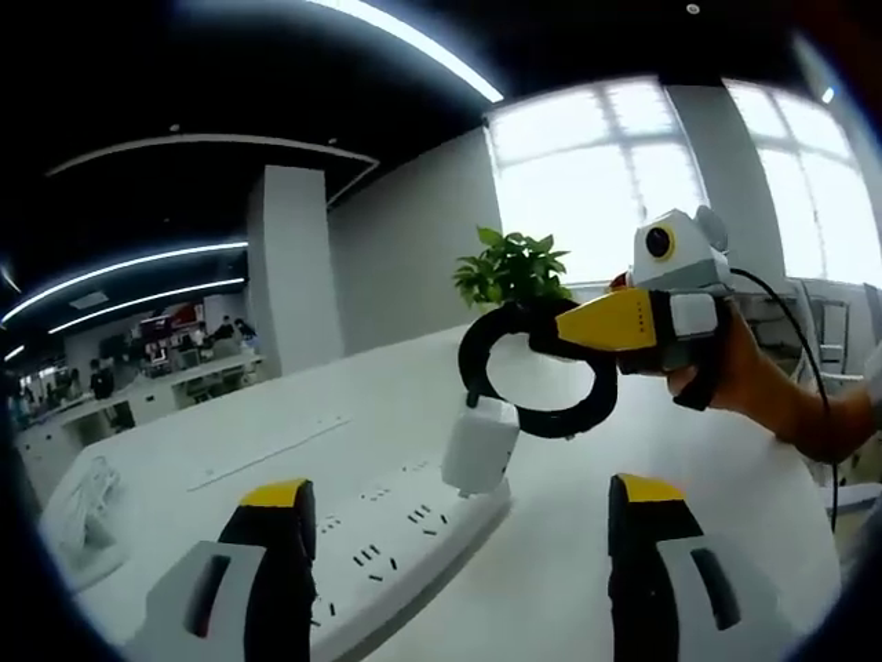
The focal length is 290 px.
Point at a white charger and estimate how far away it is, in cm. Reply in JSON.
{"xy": [480, 444], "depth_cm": 13.9}
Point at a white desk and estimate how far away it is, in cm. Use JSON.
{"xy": [579, 552], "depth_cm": 13.4}
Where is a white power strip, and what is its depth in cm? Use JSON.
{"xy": [393, 535], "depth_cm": 14.2}
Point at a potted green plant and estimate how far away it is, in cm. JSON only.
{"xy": [513, 266], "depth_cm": 82.7}
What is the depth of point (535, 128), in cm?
192.2
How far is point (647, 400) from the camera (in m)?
0.32
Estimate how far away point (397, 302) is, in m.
3.16
